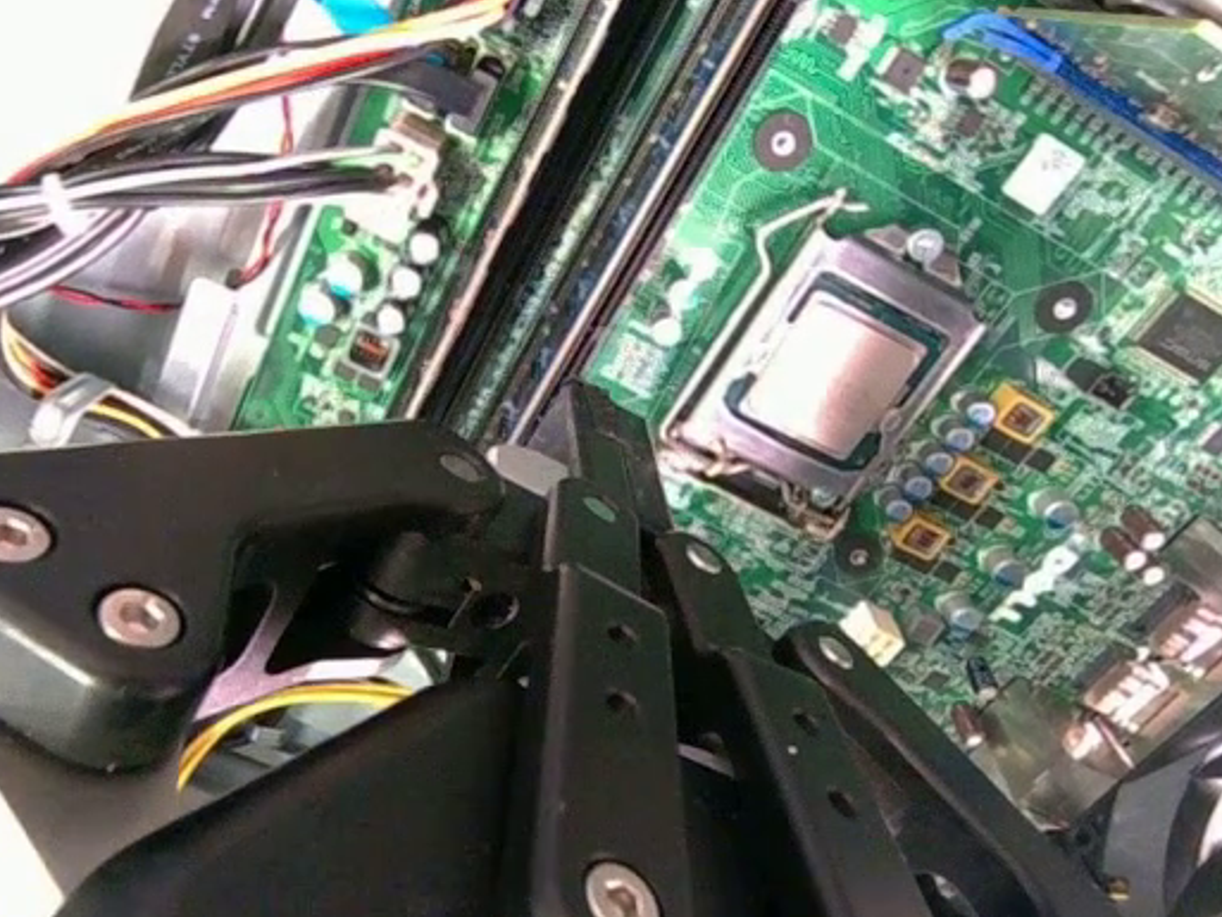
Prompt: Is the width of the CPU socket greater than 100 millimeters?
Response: no

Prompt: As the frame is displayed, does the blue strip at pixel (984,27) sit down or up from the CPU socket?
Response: up

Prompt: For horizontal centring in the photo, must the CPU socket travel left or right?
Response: left

